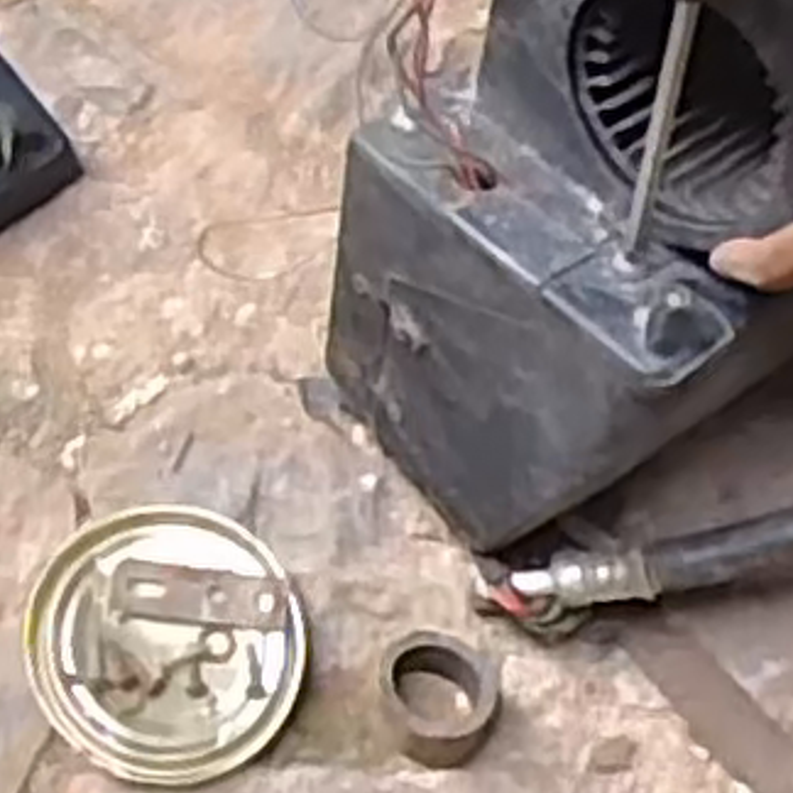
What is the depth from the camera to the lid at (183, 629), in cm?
59.1
